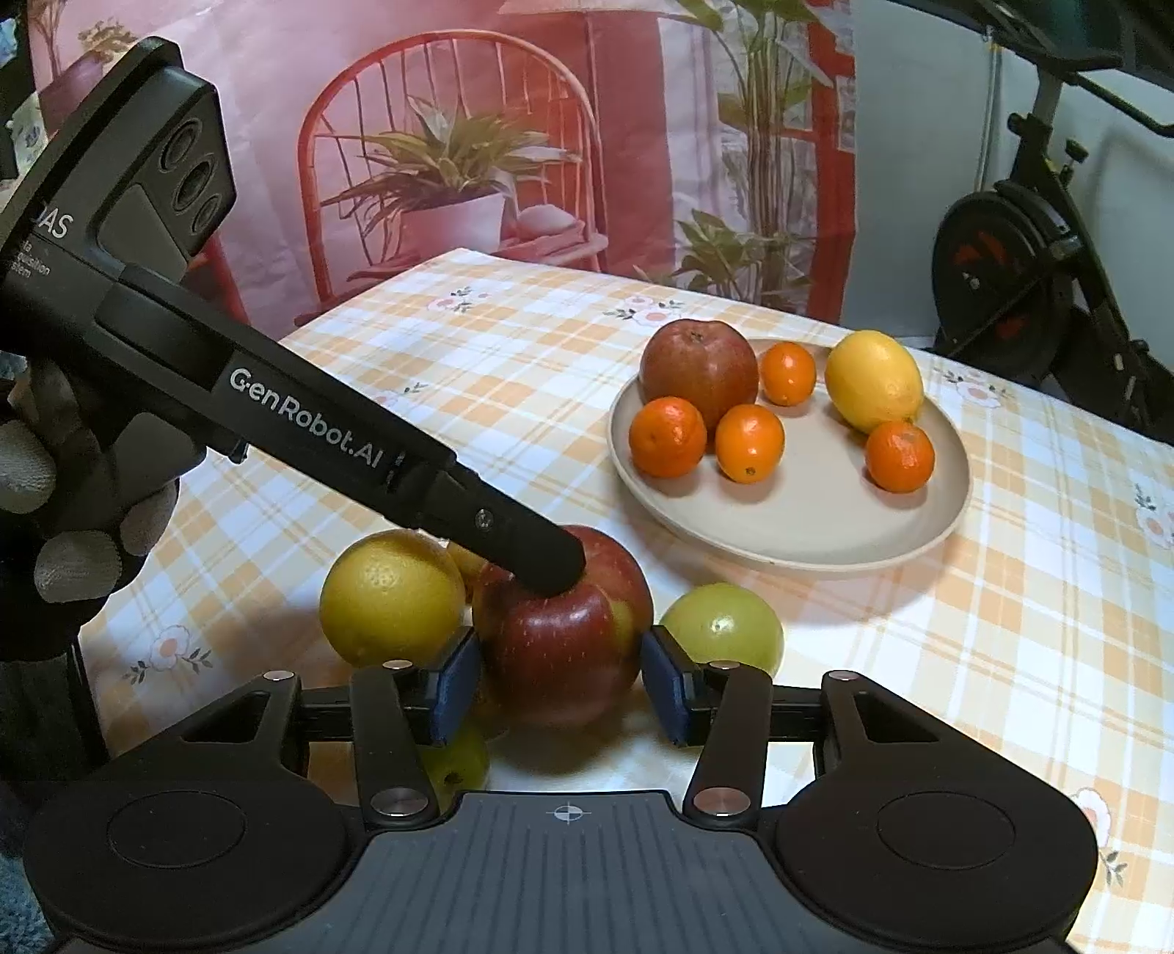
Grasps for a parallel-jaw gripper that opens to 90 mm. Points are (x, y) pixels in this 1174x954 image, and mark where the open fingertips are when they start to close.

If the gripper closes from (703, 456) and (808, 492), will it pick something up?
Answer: No

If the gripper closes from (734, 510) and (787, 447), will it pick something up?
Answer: Yes

